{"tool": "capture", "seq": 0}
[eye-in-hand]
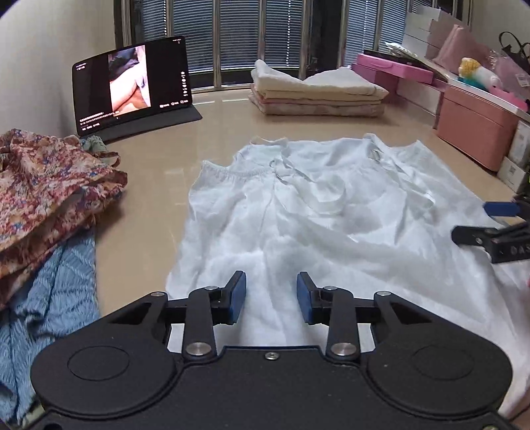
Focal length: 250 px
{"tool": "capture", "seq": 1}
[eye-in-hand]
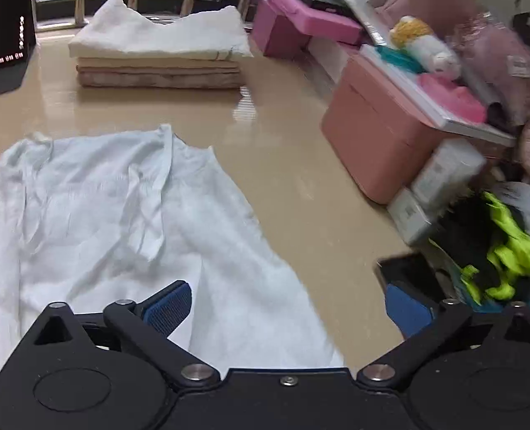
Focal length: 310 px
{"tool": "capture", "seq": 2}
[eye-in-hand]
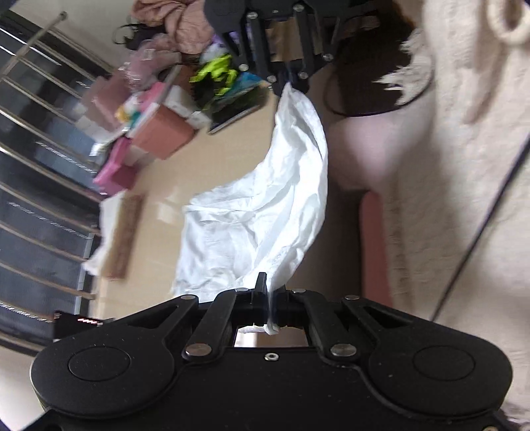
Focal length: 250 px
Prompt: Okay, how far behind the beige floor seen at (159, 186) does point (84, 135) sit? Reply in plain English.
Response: From the camera, point (84, 135) is more distant than the beige floor seen at (159, 186) by 150mm.

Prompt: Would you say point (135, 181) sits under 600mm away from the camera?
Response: no

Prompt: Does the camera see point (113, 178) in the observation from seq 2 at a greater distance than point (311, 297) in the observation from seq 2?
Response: yes

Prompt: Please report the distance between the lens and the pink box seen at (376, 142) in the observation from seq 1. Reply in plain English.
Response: Seen from the camera, the pink box seen at (376, 142) in the observation from seq 1 lies at a depth of 350mm.

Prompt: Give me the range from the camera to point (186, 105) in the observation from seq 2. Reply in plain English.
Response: Along the camera's viewing axis, point (186, 105) in the observation from seq 2 is 547mm out.

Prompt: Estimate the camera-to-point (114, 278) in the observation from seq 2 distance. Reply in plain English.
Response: Along the camera's viewing axis, point (114, 278) in the observation from seq 2 is 593mm out.

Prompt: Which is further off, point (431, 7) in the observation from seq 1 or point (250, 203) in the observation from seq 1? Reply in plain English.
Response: When point (431, 7) in the observation from seq 1 and point (250, 203) in the observation from seq 1 are compared by camera distance, the farther is point (431, 7) in the observation from seq 1.

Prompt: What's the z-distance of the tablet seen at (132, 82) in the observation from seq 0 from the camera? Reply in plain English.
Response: The camera is separated from the tablet seen at (132, 82) in the observation from seq 0 by 432mm.

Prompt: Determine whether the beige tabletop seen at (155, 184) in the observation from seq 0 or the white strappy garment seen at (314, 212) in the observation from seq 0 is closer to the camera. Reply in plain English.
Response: The beige tabletop seen at (155, 184) in the observation from seq 0 and the white strappy garment seen at (314, 212) in the observation from seq 0 differ in depth, and the closer of them is the white strappy garment.

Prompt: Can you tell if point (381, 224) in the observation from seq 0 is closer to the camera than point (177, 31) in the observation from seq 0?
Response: yes

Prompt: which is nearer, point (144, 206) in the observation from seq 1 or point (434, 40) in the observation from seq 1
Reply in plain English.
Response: In the comparison between point (144, 206) in the observation from seq 1 and point (434, 40) in the observation from seq 1, the closer to the camera is point (144, 206) in the observation from seq 1.

